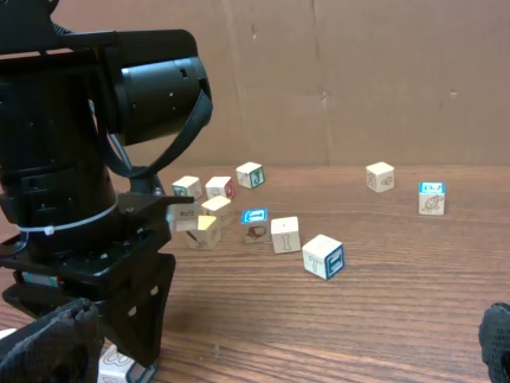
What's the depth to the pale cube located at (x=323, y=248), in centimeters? 39.0 cm
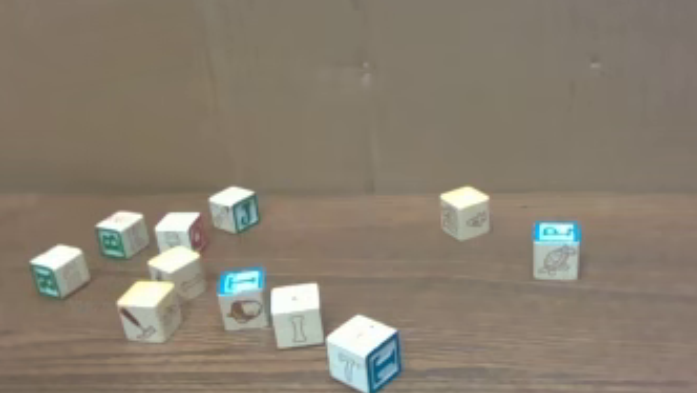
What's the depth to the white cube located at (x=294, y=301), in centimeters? 43.7 cm
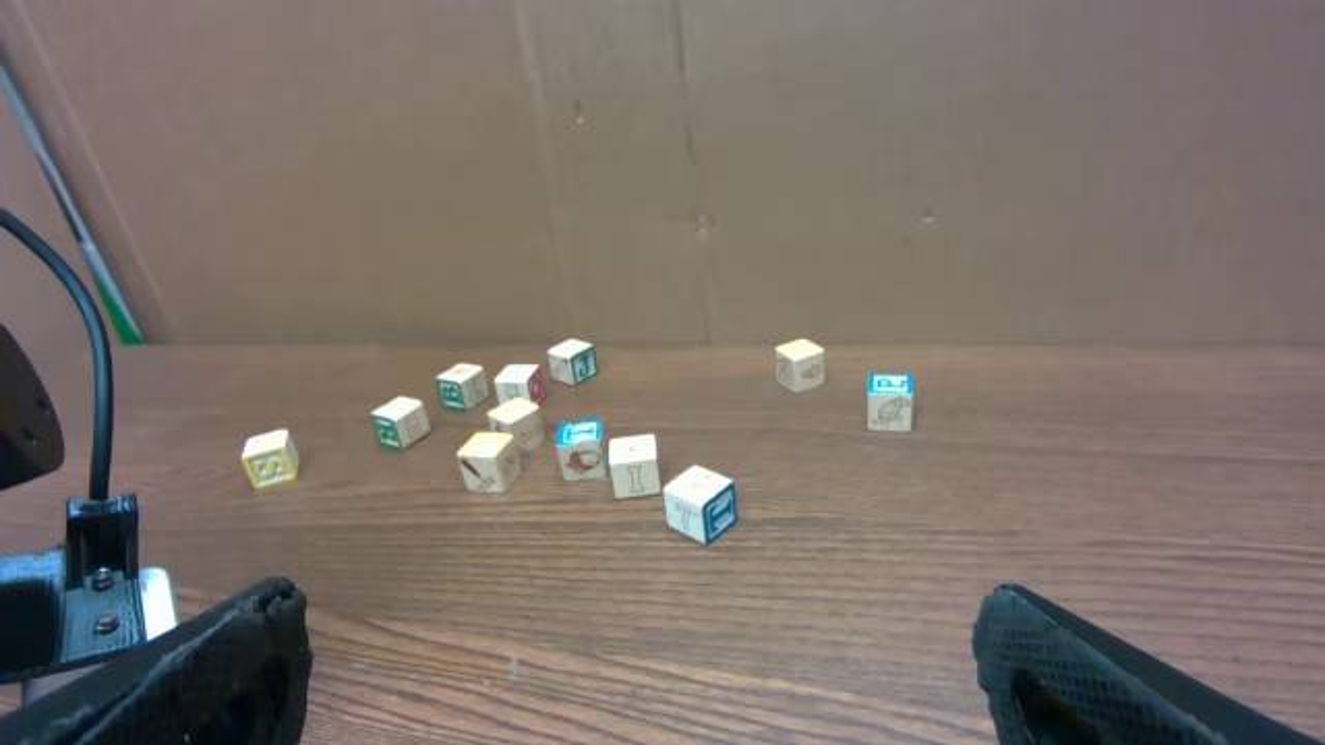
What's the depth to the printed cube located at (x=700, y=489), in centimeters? 39.0 cm
